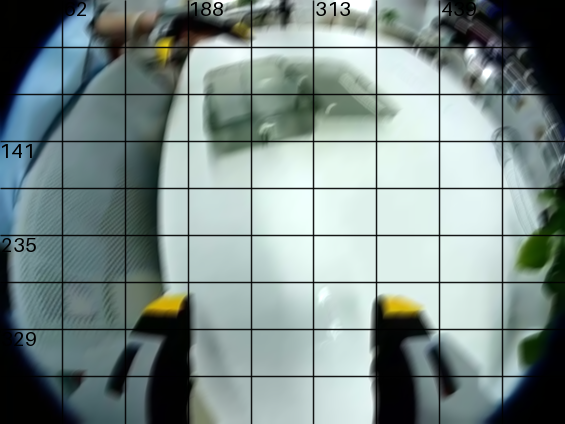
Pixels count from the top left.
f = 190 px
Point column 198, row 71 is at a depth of thirty centimetres.
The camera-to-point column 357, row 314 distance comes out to thirteen centimetres.
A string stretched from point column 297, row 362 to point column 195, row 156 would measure twenty-three centimetres.
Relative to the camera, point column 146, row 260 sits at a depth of fifteen centimetres.
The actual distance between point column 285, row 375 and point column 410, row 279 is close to fourteen centimetres.
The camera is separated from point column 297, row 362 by twelve centimetres.
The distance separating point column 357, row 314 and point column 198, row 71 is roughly fifty-two centimetres.
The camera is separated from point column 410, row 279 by fourteen centimetres.
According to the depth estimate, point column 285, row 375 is eleven centimetres from the camera.
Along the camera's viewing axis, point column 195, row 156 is twenty centimetres out.
